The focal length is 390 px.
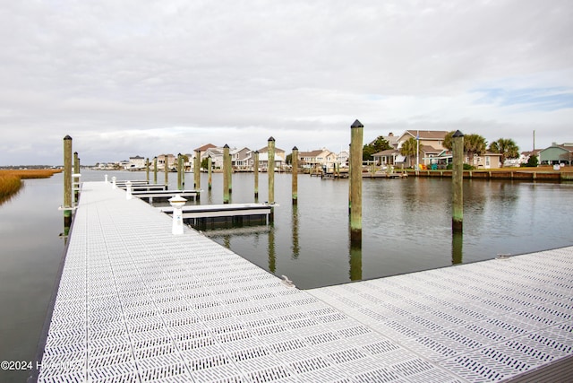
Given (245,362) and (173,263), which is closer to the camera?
(245,362)

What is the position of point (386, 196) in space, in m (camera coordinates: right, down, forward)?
(7.72, 0.42, 29.91)

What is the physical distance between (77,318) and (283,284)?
2865 millimetres

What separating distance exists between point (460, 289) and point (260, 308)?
3175 millimetres

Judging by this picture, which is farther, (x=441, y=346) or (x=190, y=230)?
(x=190, y=230)

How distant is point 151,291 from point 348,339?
121 inches

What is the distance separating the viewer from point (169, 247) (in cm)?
872

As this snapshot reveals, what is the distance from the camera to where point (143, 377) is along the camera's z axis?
133 inches

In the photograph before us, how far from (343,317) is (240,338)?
1333 mm

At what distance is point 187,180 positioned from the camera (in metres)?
74.4

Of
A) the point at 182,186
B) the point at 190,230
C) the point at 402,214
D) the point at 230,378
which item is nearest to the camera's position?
the point at 230,378

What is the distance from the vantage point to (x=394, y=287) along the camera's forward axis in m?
5.96

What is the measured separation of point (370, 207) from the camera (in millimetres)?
23141

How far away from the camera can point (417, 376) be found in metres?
3.40

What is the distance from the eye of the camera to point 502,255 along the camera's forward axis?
805 cm

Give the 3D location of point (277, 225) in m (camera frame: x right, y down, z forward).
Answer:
(-0.42, 1.51, 17.22)

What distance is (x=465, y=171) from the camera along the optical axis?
188ft

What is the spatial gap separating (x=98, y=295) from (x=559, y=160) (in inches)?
3556

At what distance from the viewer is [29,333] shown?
6.24m

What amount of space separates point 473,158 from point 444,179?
2089cm

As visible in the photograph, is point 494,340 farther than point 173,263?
No

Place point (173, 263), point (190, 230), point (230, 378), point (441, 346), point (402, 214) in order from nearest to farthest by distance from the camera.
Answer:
point (230, 378) < point (441, 346) < point (173, 263) < point (190, 230) < point (402, 214)

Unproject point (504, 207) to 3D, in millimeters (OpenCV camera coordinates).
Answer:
(12710, 940, 22547)
